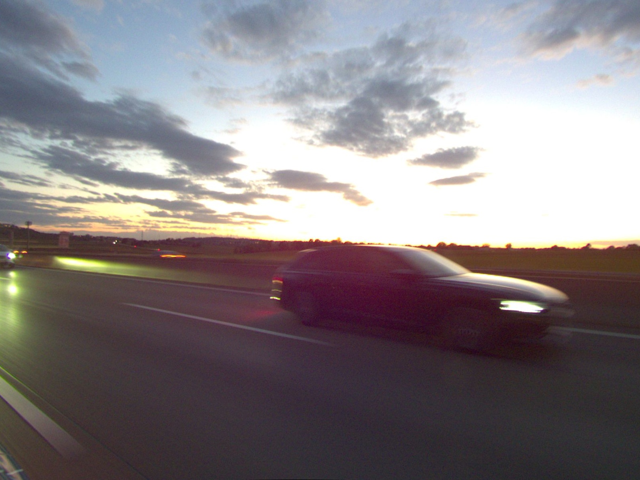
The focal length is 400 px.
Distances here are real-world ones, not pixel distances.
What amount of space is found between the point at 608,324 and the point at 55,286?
16620 mm

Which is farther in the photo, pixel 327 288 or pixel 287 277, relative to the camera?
pixel 287 277

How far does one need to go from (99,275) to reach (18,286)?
5.99 meters

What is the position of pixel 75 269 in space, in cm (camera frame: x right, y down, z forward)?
(-1473, 170, 2333)

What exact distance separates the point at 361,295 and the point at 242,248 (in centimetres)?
344

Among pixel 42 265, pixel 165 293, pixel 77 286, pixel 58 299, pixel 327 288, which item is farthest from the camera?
pixel 42 265

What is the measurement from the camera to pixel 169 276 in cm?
1682

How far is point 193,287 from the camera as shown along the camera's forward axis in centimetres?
1393

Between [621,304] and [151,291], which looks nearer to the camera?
[621,304]

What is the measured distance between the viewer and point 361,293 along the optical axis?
256 inches

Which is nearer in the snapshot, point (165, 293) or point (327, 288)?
point (327, 288)

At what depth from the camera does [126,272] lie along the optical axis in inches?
764

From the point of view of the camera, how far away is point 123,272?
63.7ft

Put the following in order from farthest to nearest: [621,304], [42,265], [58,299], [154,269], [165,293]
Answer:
[42,265]
[154,269]
[165,293]
[58,299]
[621,304]

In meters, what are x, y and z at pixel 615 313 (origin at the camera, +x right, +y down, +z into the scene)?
(5.29, 1.29, 7.46)

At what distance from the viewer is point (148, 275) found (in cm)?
1792

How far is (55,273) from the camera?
71.1 feet

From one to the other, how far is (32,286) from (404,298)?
14.3 meters

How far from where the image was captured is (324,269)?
7.45 metres

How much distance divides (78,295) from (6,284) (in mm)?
6276

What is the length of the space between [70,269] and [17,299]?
14.1 metres

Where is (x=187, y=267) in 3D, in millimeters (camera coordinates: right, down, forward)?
(-5426, 1095, 16122)

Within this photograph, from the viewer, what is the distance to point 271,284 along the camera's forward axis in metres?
7.86
